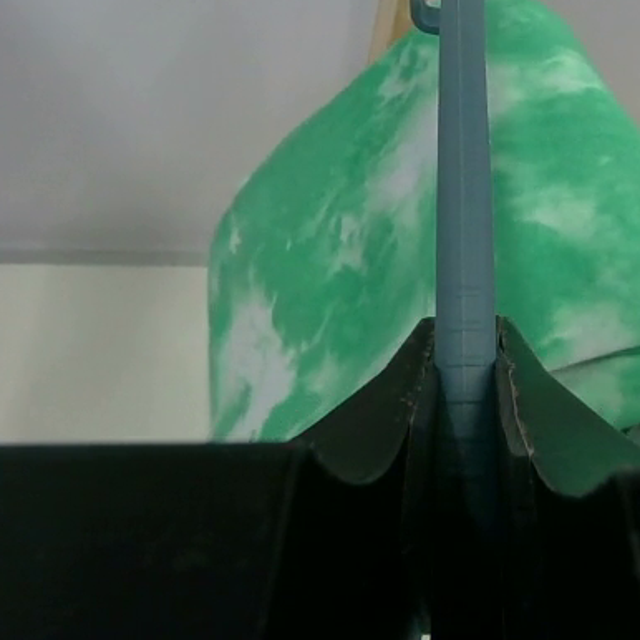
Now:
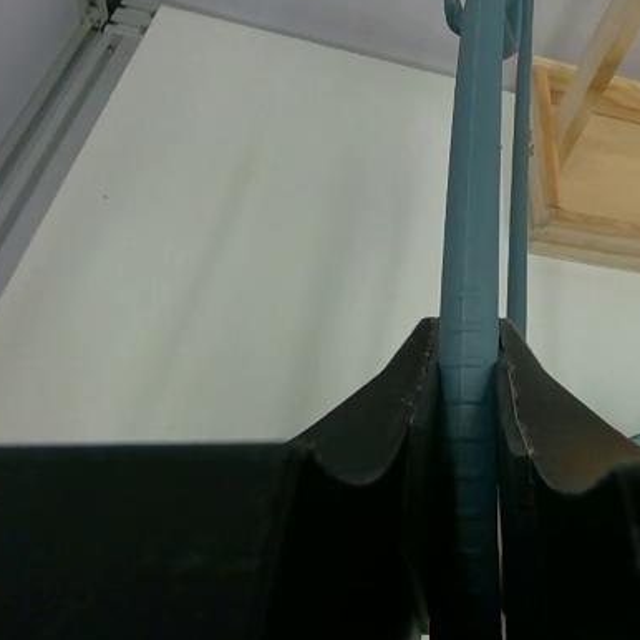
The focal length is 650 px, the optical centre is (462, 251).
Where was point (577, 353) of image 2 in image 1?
hidden
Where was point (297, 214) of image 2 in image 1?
hidden
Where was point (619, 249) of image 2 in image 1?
hidden
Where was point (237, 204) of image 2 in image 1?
out of view
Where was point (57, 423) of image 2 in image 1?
out of view
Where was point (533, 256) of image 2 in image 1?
hidden
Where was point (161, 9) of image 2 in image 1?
out of view
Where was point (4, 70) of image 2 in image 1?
out of view
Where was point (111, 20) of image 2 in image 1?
out of view
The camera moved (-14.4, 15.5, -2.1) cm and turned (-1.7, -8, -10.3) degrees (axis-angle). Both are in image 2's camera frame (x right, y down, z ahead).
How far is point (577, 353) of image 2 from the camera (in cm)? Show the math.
In image 1: hidden, so can't triangulate
Depth: about 55.9 cm
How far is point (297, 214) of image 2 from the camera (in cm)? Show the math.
In image 1: hidden, so can't triangulate
Depth: about 56.3 cm
